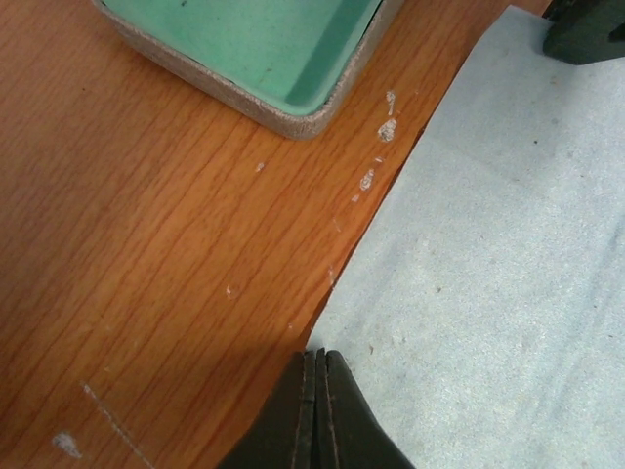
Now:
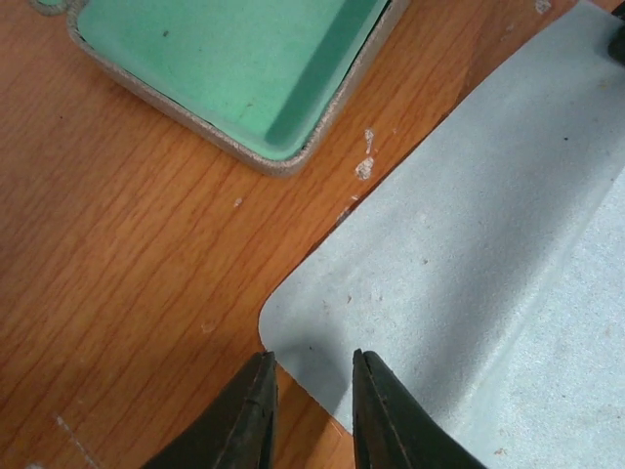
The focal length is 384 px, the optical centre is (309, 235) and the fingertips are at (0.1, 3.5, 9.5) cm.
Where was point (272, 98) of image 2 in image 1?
[292, 62]
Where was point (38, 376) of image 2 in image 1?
[65, 344]
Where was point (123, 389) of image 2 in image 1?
[149, 356]
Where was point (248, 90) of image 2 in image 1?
[267, 55]
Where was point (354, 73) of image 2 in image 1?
[374, 27]
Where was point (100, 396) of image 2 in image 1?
[126, 363]
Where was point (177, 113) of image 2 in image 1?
[198, 74]
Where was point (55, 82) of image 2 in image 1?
[77, 55]
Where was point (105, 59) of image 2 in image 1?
[126, 22]
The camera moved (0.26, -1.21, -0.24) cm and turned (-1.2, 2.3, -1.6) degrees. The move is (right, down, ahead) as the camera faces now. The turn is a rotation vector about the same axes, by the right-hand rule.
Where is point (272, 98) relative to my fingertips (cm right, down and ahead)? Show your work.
In image 1: (292, 62)
Lens distortion: small
Without the rotation = (292, 62) rotated by (1.2, -2.3, 1.6) degrees = (281, 51)
Shift in y = 51 - 98 = -47 px
Pixels from centre = 51 - 235 = -184 px
Depth = (focal length * move down - pixels from centre * move ahead) / shift = (384 * (-1.21) - (-184) * (-0.24)) / (-47) = (-464.64 - 44.16) / (-47) = -508.8 / (-47) = 10.8 cm
Right of the camera = (x - centre x) * depth / focal length = (272 - 309) * 10.8 / 384 = -1.0 cm
Down from the camera = (y - centre y) * depth / focal length = (98 - 235) * 10.8 / 384 = -3.9 cm
Offset = (right, down, depth) - fingertips = (-1.0, -3.9, 10.8) - (0.1, 3.5, 9.5) = (-1.1, -7.4, 1.3) cm
Would closing now pinch that exact spot? no
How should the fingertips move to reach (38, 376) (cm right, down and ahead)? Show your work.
In image 1: (65, 344)
Lens distortion: small
Without the rotation = (65, 344) rotated by (1.2, -2.3, 1.6) degrees = (41, 331)
Shift in y = 331 - 376 = -45 px
Pixels from centre = 331 - 235 = 96 px
Depth = (focal length * move down - pixels from centre * move ahead) / shift = (384 * (-1.21) - 96 * (-0.24)) / (-45) = (-464.64 - (-23.04)) / (-45) = -441.6 / (-45) = 9.8 cm
Right of the camera = (x - centre x) * depth / focal length = (38 - 309) * 9.8 / 384 = -6.9 cm
Down from the camera = (y - centre y) * depth / focal length = (376 - 235) * 9.8 / 384 = 3.6 cm
Offset = (right, down, depth) - fingertips = (-6.9, 3.6, 9.8) - (0.1, 3.5, 9.5) = (-7.0, 0.1, 0.3) cm
Would closing now pinch that exact spot? no
